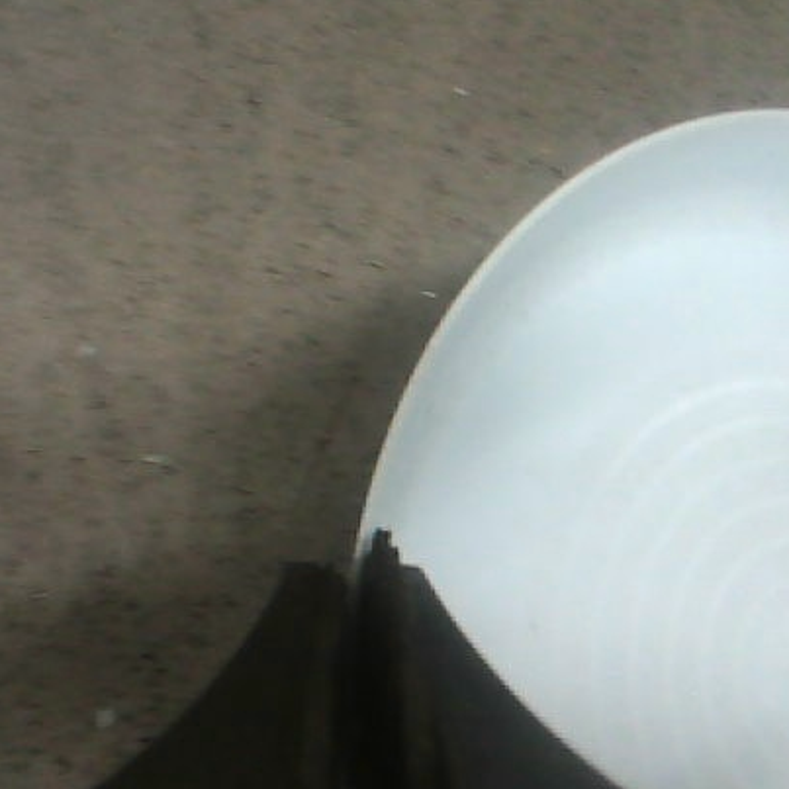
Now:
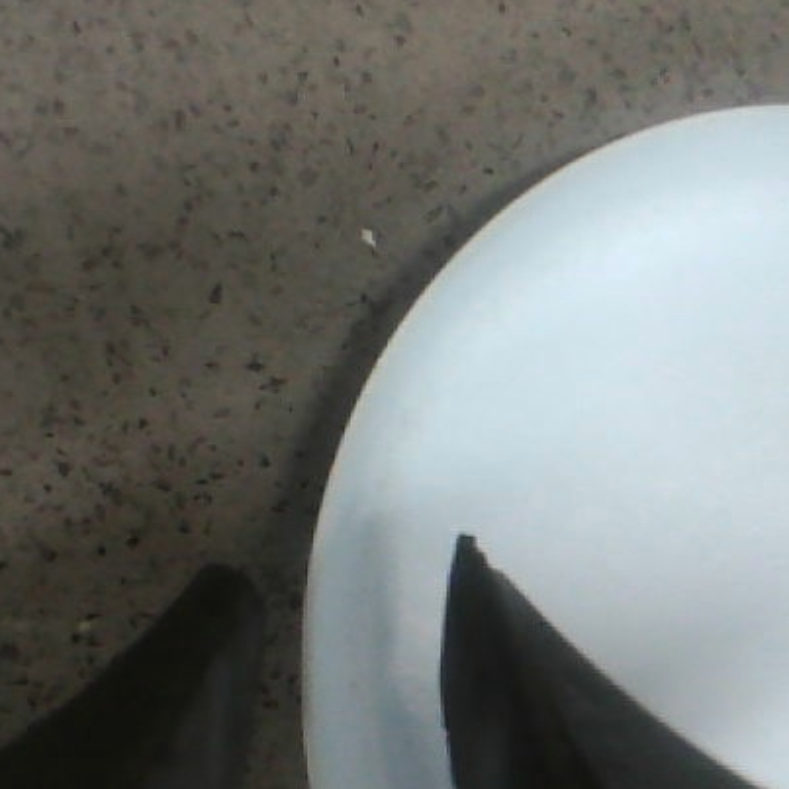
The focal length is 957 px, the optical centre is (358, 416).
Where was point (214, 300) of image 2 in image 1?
hidden
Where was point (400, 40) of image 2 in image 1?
hidden
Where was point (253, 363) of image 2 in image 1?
hidden
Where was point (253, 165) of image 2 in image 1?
hidden
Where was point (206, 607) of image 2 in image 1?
on the gripper
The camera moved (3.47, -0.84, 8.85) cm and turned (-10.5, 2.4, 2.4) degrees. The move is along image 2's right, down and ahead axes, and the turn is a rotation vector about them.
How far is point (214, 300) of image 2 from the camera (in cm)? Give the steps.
Same point in image 1: hidden, so can't triangulate
Depth ≈ 16.2 cm
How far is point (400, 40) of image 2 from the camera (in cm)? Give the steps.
Same point in image 1: hidden, so can't triangulate
Depth ≈ 17.7 cm
